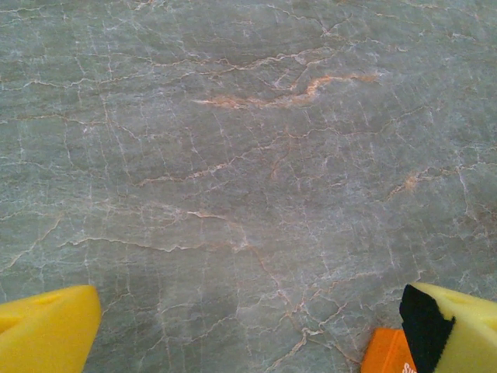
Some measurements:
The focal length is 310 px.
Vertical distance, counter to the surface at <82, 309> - 3.3 inches.
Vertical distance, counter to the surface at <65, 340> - 3.5 inches.
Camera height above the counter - 7.3 inches.
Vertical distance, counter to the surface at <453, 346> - 5.0 inches.
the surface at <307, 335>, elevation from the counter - 0.0 inches.
